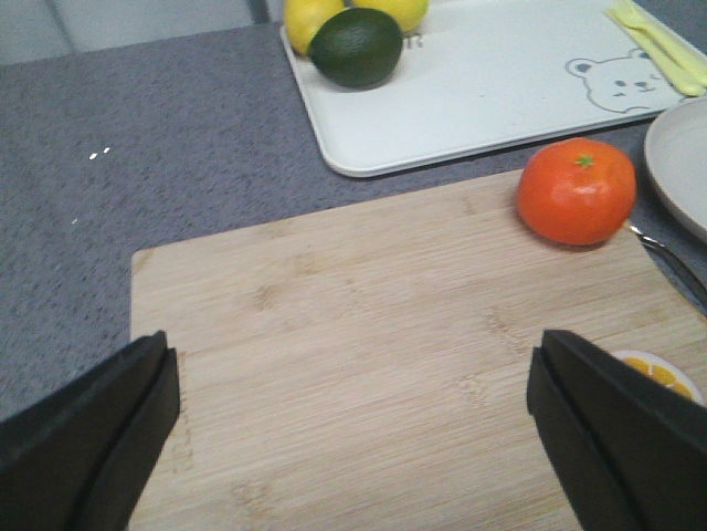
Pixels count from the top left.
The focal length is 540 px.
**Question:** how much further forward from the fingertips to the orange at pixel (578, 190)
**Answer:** 8.9 inches

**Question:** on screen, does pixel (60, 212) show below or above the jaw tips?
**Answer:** above

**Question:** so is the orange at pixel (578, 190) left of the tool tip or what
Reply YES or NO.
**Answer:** NO

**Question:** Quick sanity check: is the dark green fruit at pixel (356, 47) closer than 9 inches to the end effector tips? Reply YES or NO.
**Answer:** NO

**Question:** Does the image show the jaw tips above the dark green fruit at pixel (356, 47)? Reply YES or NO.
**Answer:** NO

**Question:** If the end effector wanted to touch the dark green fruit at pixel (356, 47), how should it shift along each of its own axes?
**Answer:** 0.3 inches right; 2.5 inches up; 16.1 inches forward

